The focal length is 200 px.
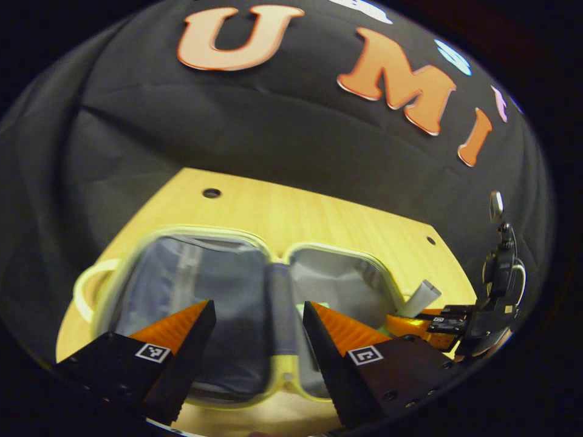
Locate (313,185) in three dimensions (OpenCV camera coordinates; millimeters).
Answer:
(80, -133, 679)

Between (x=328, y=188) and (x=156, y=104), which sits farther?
(x=328, y=188)

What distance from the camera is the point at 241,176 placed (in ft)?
2.10

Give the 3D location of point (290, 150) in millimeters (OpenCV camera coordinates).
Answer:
(2, -238, 572)

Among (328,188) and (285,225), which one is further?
(328,188)

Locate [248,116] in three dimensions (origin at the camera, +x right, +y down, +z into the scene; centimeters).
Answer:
(-11.1, -33.3, 47.5)

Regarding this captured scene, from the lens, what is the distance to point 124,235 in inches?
11.07

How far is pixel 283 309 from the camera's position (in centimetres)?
22.8

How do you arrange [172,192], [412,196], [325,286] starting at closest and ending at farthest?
[325,286] → [172,192] → [412,196]

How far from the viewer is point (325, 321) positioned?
0.11 meters

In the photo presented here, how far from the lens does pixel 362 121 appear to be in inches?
19.34

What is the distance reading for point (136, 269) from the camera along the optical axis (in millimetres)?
213

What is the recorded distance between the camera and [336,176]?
65.1 cm

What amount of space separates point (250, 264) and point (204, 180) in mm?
412

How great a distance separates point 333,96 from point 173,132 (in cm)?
49.7

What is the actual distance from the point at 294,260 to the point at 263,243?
0.261 feet

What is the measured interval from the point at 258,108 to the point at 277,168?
23.1 cm

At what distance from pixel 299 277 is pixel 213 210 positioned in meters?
0.29

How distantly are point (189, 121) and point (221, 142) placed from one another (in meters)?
0.14

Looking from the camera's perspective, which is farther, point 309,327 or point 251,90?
point 251,90

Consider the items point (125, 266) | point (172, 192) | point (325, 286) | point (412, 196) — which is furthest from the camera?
point (412, 196)

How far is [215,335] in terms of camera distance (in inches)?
7.59

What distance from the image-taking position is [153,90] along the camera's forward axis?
345 mm
